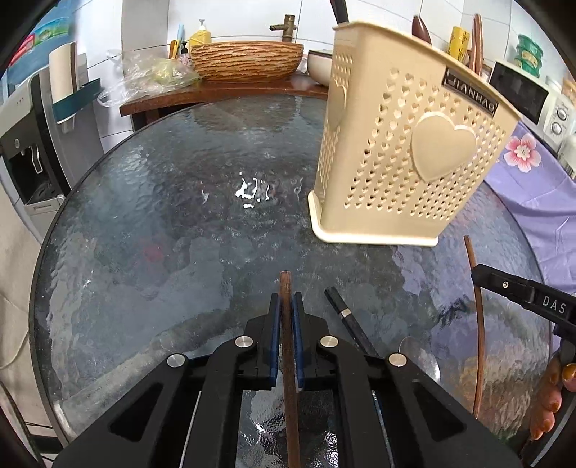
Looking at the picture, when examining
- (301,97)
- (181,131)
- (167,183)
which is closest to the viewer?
(167,183)

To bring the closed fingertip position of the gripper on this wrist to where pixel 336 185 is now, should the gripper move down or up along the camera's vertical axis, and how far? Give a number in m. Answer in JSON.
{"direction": "up", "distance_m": 0.071}

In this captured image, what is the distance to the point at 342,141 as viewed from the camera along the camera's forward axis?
11.3 cm

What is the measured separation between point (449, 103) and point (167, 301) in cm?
21.4

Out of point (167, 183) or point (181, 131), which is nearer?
point (167, 183)

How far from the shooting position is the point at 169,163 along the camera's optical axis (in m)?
0.233

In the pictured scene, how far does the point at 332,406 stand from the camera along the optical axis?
0.332 feet

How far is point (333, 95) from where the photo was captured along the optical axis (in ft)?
0.388

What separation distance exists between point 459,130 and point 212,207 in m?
0.203

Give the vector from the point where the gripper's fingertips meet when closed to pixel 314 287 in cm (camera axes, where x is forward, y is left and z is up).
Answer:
(2.1, -1.9, 0.3)

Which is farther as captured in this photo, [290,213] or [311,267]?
[290,213]

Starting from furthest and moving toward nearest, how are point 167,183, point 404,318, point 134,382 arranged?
point 167,183, point 404,318, point 134,382

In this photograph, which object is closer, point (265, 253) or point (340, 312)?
point (340, 312)

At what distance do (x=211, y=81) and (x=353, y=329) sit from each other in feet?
2.445

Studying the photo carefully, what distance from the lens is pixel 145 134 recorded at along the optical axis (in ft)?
0.946

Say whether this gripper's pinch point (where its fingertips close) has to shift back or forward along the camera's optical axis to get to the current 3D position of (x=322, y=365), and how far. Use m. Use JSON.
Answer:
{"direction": "back", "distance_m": 0.063}

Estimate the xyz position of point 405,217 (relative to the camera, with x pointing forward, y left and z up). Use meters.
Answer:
(0.158, -0.094, 0.019)

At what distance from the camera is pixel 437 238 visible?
187 millimetres

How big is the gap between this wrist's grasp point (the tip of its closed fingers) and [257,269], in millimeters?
36

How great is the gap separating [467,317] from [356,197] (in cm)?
15.1

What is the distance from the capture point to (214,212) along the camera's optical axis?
187mm

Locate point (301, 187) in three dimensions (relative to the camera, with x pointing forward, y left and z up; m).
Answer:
(0.221, -0.015, 0.056)

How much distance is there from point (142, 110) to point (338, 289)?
72.1cm

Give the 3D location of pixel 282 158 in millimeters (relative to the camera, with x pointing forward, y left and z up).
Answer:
(255, 6, 101)

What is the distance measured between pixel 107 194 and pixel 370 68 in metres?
0.276

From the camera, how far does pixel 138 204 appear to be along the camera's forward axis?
18.4 centimetres

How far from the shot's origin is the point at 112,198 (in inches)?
7.35
